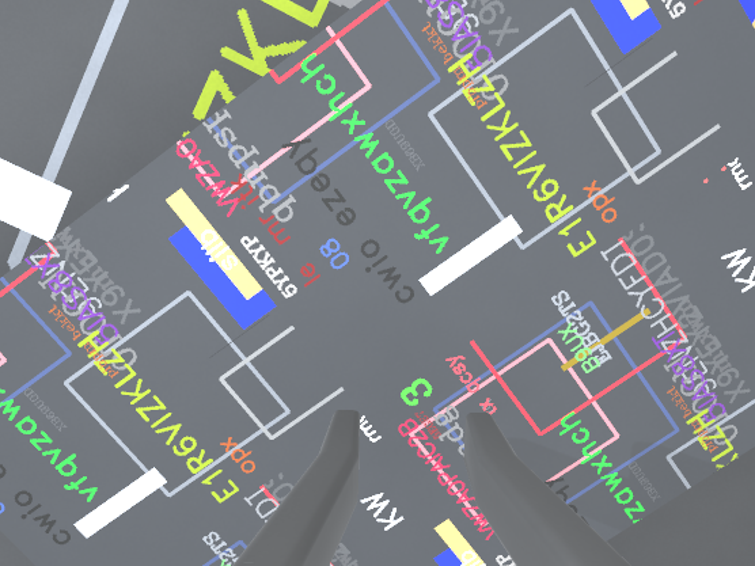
- How much do the fingers need to go left or right to get in line with the surface at column 535, row 148?
- 2.7 cm to the right
- How far is the book displaced vertically from the end effector's aim, in the end effector frame?
- 3.0 cm up
- How far does the TCP still need to travel forward to reach the level of the book?
- 1.8 cm
- Left or right of the gripper: the surface at column 566, row 101?
- Right
- how much sideways and how much vertical for the gripper to target the surface at column 490, row 209
- 1.8 cm to the right / 4.4 cm up
